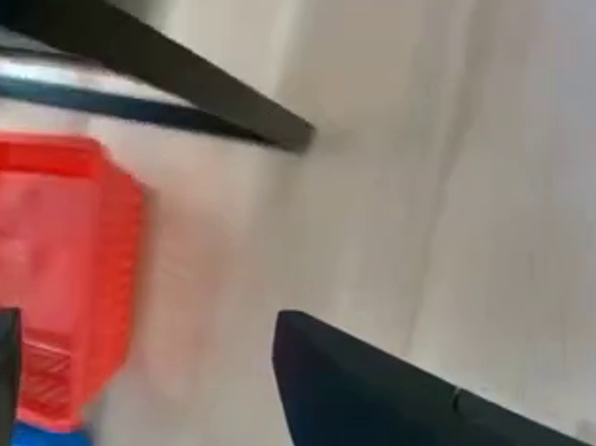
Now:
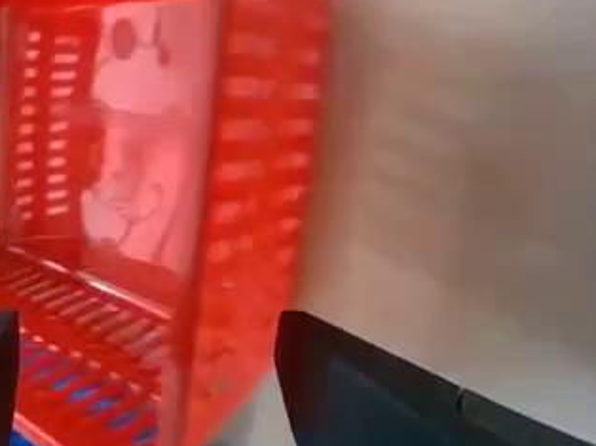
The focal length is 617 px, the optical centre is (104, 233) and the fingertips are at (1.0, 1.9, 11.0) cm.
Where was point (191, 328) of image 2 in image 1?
[90, 338]
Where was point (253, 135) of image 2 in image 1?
[110, 253]
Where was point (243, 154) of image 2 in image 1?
[107, 261]
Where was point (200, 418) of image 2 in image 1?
[90, 385]
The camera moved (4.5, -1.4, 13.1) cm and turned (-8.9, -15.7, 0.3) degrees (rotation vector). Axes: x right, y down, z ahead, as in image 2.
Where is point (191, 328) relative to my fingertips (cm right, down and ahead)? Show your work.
Same point in image 1: (90, 338)
Lens distortion: small
With the camera's turn undone = (90, 338) rotated by (8.9, 15.7, -0.3) degrees = (262, 242)
Disparity in y = 242 - 328 = -86 px
Pixels from centre = 242 - 233 = 9 px
Depth = (focal length · move down - pixels from centre · move ahead) / disparity = (617 · (-1.4) - 9 · 13.1) / (-86) = (-863.8 - 117.9) / (-86) = -981.7 / (-86) = 11.4 cm
Right of the camera = (x - centre x) · depth / focal length = (191 - 104) · 11.4 / 617 = 1.6 cm
Down from the camera = (y - centre y) · depth / focal length = (328 - 233) · 11.4 / 617 = 1.8 cm
From the fingertips = (right, down, depth) - fingertips = (1.6, 1.8, 11.4) - (1.0, 1.9, 11.0) = (0.6, -0.1, 0.4) cm
Would the fingertips close on that exact spot? yes
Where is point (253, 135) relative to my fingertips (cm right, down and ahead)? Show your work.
Same point in image 1: (110, 253)
Lens distortion: small, but the point shifts too little to triangulate reliably
Estimated depth ≈ 10.9 cm
Right of the camera = (x - centre x) · depth / focal length = (253 - 104) · 10.9 / 617 = 2.6 cm
Down from the camera = (y - centre y) · depth / focal length = (135 - 233) · 10.9 / 617 = -1.7 cm
From the fingertips = (right, down, depth) - fingertips = (2.6, -1.7, 10.9) - (1.0, 1.9, 11.0) = (1.6, -3.6, -0.1) cm
Would the fingertips close on that exact spot? no
